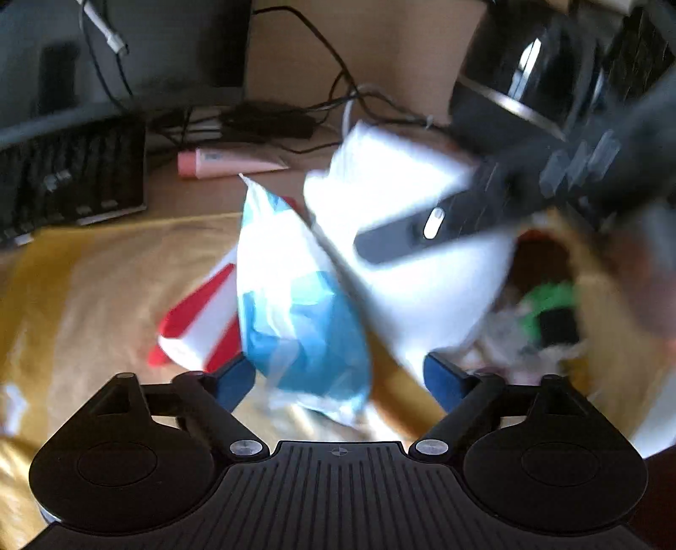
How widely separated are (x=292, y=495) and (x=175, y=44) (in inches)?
12.51

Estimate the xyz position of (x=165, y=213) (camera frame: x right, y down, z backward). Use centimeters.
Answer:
(-16.0, -6.0, -25.8)

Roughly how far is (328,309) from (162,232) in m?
0.192

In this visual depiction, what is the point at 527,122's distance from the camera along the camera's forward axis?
286 mm

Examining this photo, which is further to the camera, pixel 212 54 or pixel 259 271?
pixel 212 54

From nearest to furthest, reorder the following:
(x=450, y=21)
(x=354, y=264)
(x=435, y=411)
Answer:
(x=354, y=264), (x=435, y=411), (x=450, y=21)

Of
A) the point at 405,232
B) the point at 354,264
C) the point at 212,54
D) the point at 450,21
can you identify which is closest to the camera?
the point at 405,232

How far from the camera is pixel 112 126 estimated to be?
0.251 metres

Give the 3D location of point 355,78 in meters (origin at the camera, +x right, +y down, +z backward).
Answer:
(0.027, -0.309, -0.419)

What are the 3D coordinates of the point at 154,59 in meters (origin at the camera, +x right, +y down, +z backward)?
(-0.164, -0.195, -0.196)

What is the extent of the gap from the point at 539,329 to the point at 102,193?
409 millimetres

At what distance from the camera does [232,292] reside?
18.1cm

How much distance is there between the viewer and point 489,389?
0.268 feet

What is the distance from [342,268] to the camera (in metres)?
0.150

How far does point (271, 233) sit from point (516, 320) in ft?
0.750

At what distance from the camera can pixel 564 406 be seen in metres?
0.067

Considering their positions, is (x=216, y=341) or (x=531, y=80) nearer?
(x=216, y=341)

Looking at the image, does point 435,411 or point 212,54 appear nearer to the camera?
point 435,411

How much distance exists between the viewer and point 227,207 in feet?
0.919

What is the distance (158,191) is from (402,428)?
0.303 metres

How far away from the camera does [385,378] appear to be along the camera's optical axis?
0.194 m

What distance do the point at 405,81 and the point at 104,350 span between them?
21.03 inches

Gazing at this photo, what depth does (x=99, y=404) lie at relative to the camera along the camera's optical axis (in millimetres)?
66
